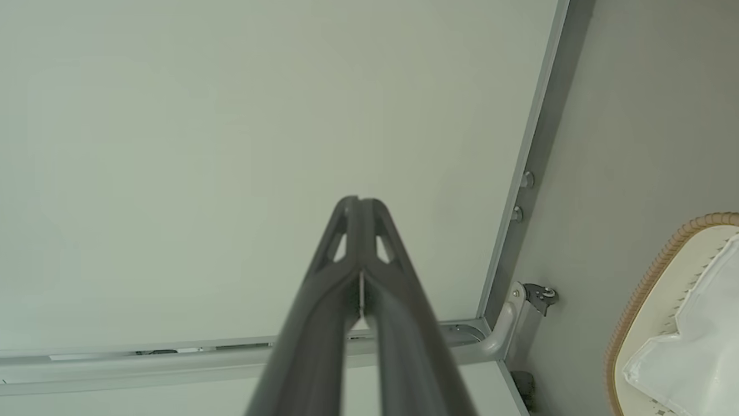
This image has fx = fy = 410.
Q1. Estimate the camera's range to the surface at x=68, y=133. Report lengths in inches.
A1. Maybe 25.5 in.

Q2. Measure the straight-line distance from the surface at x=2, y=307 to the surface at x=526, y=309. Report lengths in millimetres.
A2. The distance is about 1158 mm.

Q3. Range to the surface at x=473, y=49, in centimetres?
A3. 67.2 cm.

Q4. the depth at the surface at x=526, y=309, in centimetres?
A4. Approximately 96.1 cm.

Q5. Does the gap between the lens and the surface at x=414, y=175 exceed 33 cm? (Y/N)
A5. Y

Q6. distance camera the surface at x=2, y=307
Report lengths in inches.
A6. Maybe 33.2 in.

